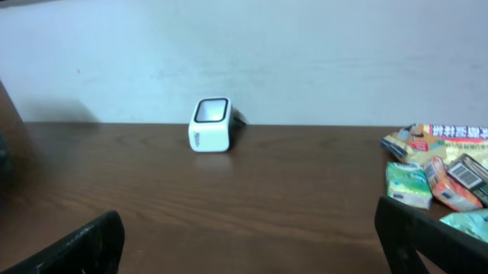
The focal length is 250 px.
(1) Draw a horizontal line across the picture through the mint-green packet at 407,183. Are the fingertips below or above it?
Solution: The fingertips appear below the mint-green packet at 407,183 in the picture.
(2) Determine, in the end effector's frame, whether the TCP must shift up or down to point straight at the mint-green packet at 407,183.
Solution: To aim directly at the mint-green packet at 407,183, the end effector must shift, in its own frame, down.
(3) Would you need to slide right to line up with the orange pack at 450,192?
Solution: Yes.
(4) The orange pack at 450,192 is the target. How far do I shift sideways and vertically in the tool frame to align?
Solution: The in-plane displacement from the gripper axis to the orange pack at 450,192 amounts to 27.6 cm to the right and 13.3 cm down.
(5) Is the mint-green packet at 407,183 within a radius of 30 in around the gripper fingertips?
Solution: Yes.
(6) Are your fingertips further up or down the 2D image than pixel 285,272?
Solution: The fingertips are further up in the 2D image.
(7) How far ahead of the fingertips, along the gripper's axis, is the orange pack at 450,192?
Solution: The approach-axis offset between the TCP and the orange pack at 450,192 is 19.5 cm.
